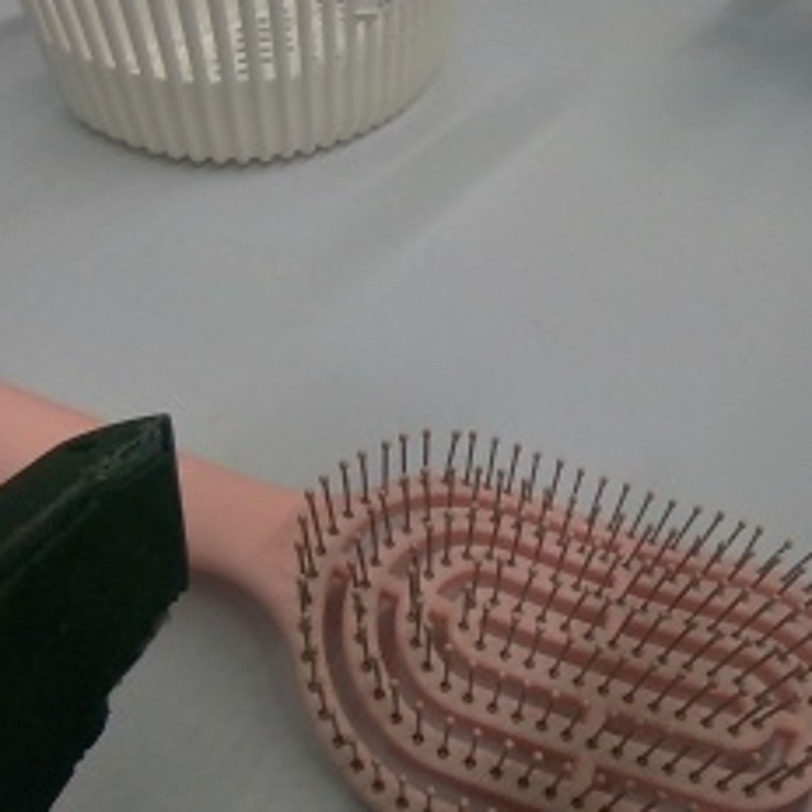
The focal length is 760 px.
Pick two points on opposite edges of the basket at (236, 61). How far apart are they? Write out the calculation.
True size ≈ 13.0 cm
Edges: (50, 68), (439, 68)
Apparent size = 439 − 50 = 389 px
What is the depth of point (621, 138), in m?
0.286
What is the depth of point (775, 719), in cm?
14.6
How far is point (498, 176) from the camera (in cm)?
26.3
